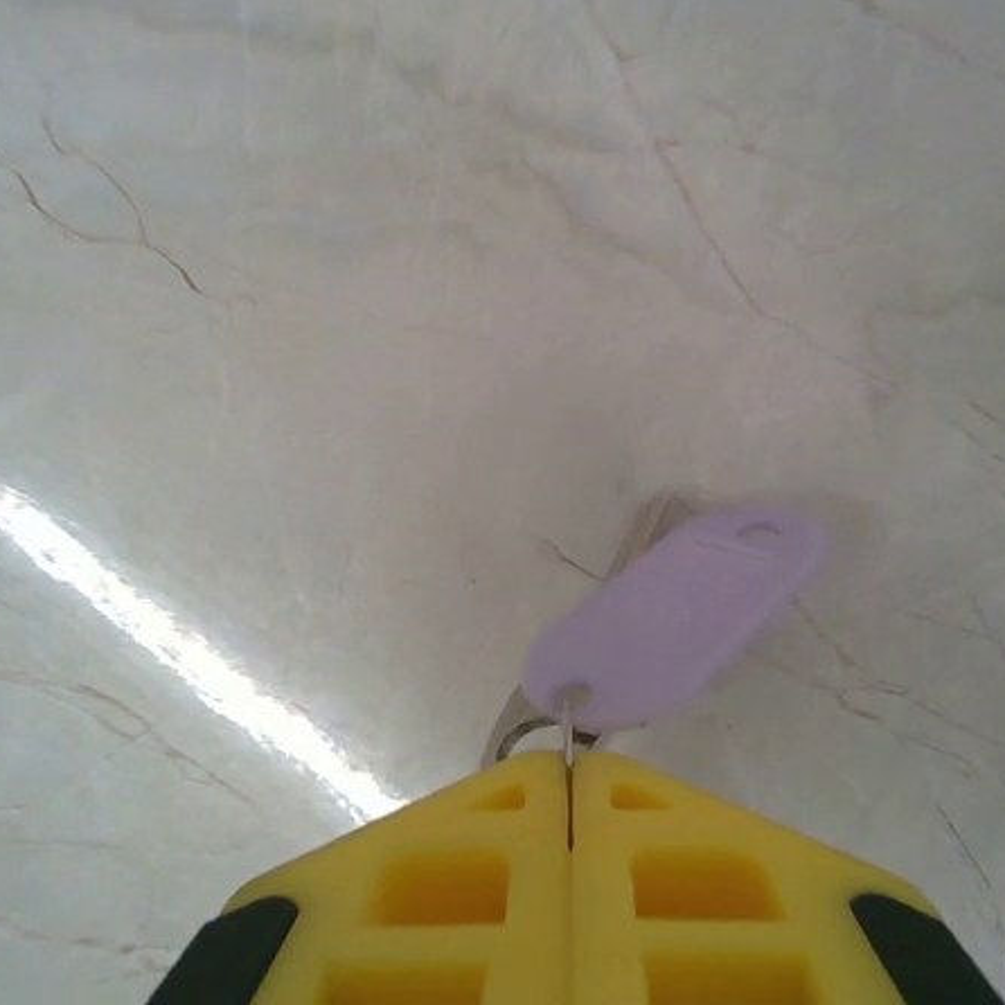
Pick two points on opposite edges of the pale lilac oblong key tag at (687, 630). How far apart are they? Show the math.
True size ≈ 2.1 cm
Endpoints: (633, 563), (719, 671)
Size in pixels = √((719 - 633)² + (671 - 563)²) = 138 px
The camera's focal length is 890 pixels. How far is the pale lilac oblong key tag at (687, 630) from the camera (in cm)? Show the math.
Depth = focal length · true size / size in pixels = 890 · 2.1 / 138 = 13.5 cm
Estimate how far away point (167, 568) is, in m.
0.139
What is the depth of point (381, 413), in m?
0.138
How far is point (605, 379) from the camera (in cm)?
13.9
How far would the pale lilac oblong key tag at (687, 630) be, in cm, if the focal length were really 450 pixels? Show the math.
Depth = focal length · true size / size in pixels = 450 · 2.1 / 138 = 6.8 cm
